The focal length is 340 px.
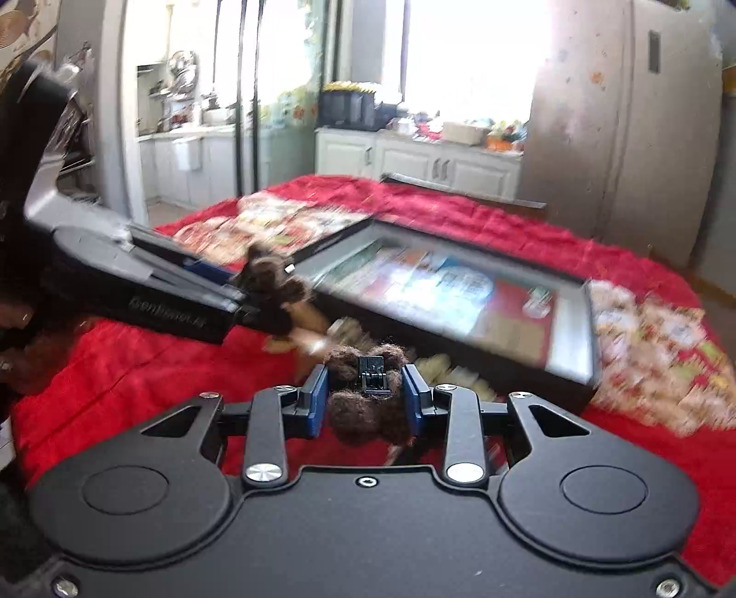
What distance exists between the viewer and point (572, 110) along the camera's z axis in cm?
109.0

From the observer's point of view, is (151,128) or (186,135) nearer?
(186,135)

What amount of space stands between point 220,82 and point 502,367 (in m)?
4.006

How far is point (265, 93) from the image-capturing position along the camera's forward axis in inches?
73.80

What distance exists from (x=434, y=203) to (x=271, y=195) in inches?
13.49

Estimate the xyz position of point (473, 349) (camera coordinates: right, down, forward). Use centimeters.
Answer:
(8.3, 4.6, 25.4)

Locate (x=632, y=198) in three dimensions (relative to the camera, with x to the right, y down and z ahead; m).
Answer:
(1.128, -0.383, 1.091)

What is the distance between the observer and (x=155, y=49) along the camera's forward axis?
2.685 meters

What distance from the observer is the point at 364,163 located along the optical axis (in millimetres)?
2104

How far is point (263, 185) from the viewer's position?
2.191m

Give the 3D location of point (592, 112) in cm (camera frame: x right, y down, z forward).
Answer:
(93.4, -72.7, 104.6)

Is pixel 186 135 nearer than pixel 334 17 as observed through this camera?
No

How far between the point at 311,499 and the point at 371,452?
173 mm

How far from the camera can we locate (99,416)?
0.649 feet

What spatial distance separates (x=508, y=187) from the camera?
5.580 ft

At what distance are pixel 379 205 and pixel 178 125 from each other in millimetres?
3624

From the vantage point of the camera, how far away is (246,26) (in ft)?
4.778

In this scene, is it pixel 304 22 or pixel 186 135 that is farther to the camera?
pixel 186 135

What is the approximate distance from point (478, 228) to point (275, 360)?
448 millimetres

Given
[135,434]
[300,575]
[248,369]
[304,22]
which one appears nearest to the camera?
[300,575]

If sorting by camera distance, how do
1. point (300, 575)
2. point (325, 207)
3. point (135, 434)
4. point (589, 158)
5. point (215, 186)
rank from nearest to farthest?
1. point (300, 575)
2. point (135, 434)
3. point (325, 207)
4. point (589, 158)
5. point (215, 186)

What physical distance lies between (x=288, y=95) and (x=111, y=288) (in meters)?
2.407

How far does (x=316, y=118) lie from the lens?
2.196 metres
